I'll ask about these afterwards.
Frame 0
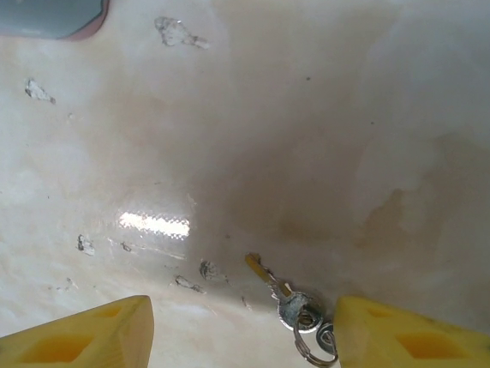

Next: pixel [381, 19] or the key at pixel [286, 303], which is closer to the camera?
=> pixel [381, 19]
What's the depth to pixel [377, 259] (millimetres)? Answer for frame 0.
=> 94
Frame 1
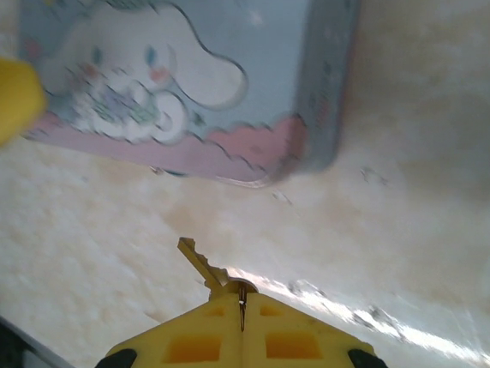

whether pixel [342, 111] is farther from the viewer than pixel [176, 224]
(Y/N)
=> N.
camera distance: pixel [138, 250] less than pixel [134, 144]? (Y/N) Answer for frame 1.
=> N.
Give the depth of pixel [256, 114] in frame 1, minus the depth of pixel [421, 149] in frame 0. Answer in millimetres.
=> 34
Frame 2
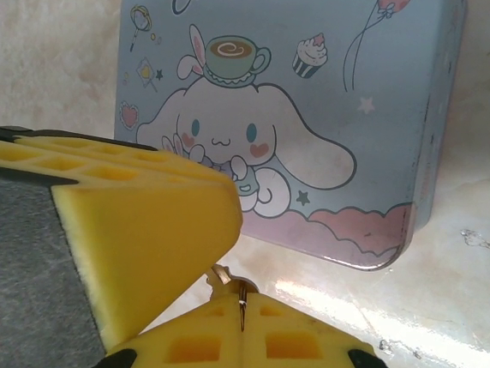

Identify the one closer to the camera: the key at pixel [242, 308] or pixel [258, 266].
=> key at pixel [242, 308]
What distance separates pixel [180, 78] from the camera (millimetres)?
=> 172
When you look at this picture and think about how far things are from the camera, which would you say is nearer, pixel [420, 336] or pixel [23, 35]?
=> pixel [420, 336]
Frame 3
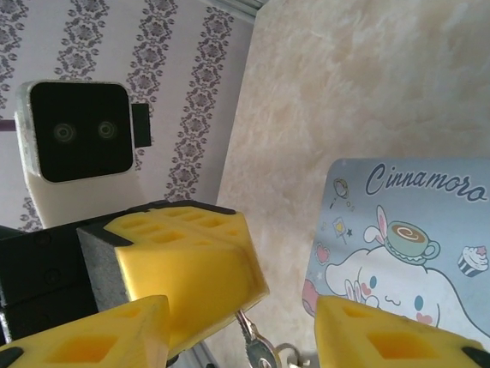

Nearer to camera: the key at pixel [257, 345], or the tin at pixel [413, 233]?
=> key
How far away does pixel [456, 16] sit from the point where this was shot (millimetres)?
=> 290
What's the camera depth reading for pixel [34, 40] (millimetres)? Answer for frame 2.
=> 445
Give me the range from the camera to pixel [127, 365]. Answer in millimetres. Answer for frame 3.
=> 63
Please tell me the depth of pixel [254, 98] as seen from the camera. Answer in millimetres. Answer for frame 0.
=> 92
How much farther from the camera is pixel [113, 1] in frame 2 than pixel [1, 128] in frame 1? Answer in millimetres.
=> 217
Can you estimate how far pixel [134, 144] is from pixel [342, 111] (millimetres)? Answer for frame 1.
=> 106
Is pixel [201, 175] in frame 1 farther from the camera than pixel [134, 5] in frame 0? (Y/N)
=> Y.
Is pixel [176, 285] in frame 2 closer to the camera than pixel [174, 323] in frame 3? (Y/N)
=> Y.
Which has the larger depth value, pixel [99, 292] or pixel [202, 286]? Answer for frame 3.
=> pixel [99, 292]
